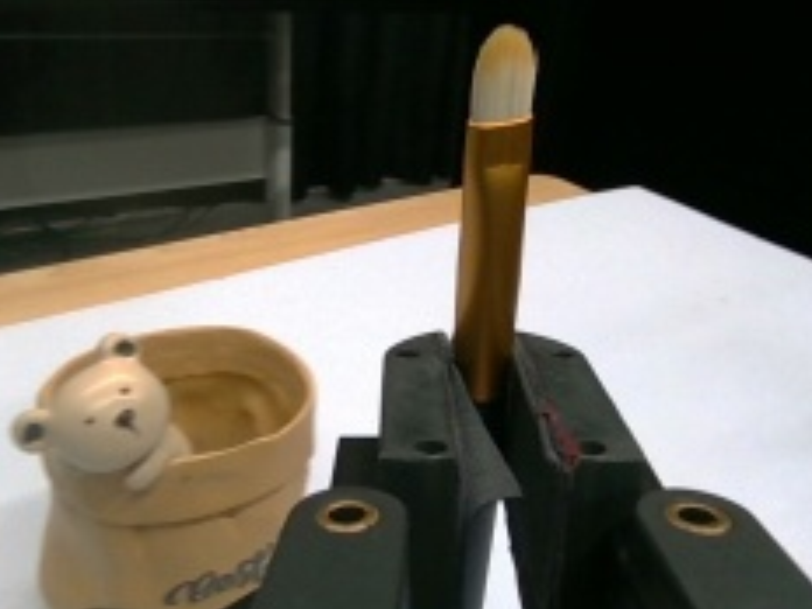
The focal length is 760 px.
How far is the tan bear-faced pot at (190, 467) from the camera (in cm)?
20.2
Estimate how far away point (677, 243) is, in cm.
56.4
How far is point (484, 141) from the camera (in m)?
0.092
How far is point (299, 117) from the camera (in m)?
2.114
